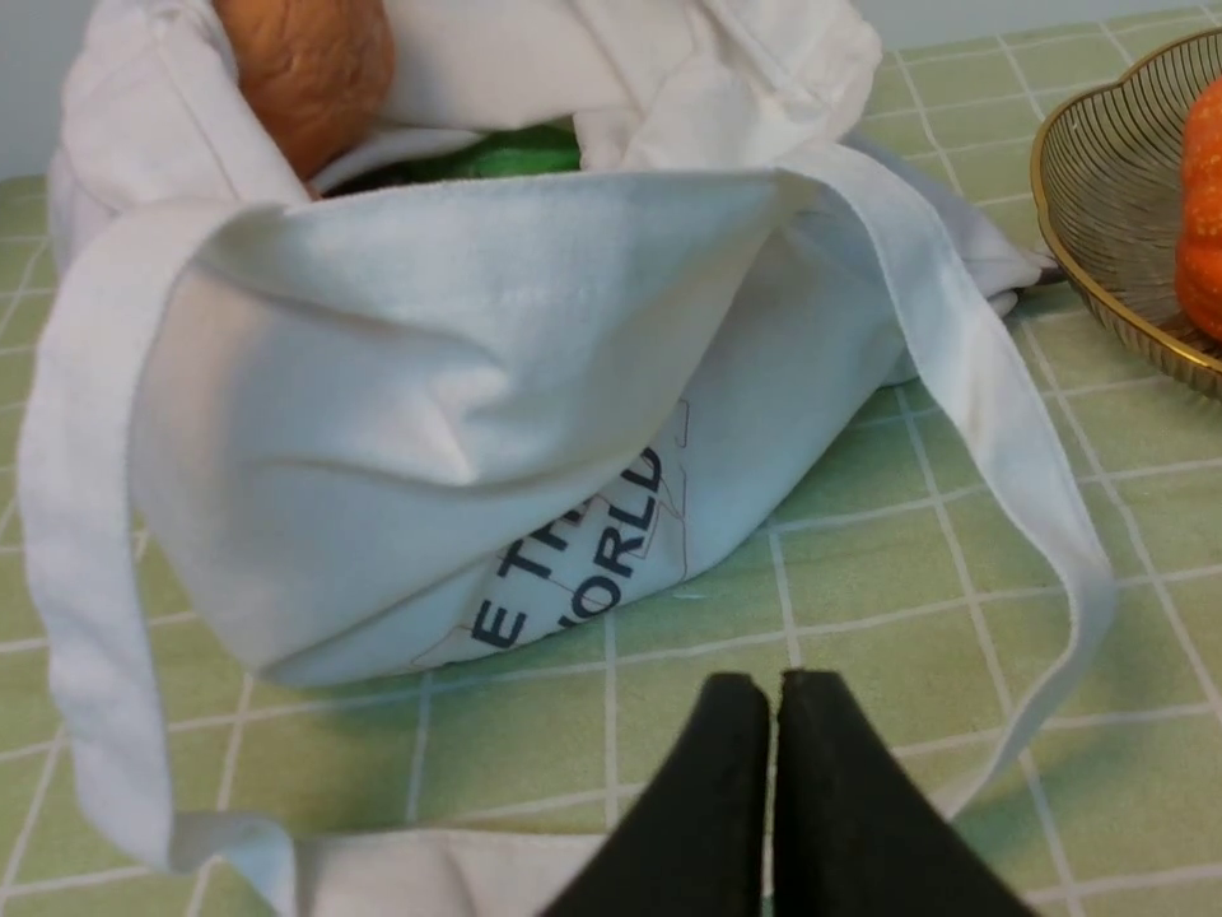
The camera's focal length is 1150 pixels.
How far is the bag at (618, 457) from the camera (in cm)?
21.3
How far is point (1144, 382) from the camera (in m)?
0.351
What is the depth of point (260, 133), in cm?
24.0
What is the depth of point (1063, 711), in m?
0.269
